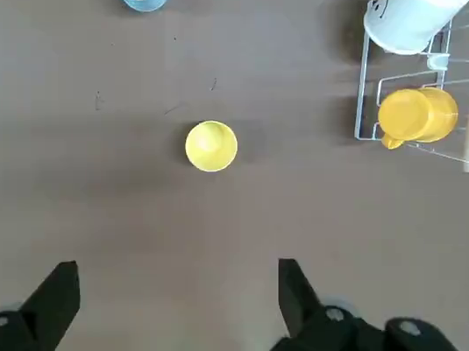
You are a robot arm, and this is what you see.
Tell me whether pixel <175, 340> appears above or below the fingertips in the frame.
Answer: Below.
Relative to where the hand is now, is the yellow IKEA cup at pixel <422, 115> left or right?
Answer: Right.
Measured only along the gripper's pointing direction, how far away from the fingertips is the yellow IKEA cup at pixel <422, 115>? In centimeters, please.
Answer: 26.8 cm.
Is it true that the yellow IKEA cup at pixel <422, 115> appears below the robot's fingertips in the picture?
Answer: No.
